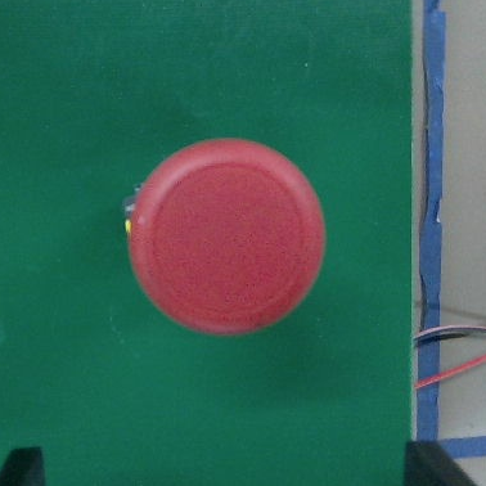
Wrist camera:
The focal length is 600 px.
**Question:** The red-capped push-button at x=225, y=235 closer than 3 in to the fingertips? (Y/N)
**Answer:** Y

